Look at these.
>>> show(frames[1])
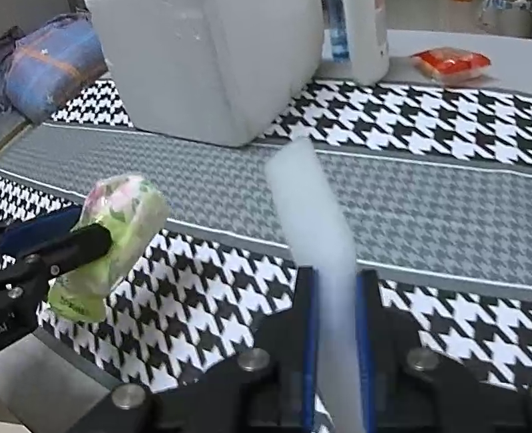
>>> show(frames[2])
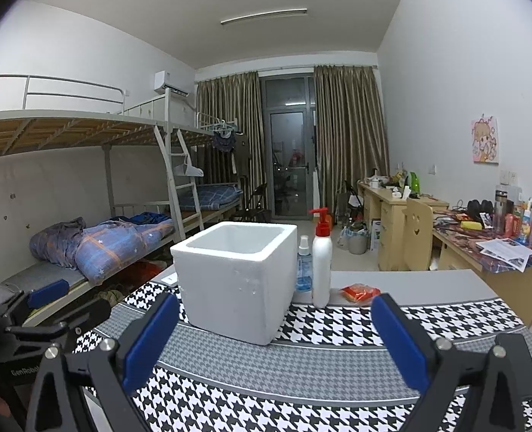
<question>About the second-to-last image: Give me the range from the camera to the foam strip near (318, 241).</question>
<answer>5.0 inches.</answer>
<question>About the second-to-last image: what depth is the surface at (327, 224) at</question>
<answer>5.2 inches.</answer>
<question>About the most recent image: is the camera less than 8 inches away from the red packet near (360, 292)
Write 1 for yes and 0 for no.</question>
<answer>0</answer>
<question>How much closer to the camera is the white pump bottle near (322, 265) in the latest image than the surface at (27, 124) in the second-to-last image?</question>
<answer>37.1 inches.</answer>
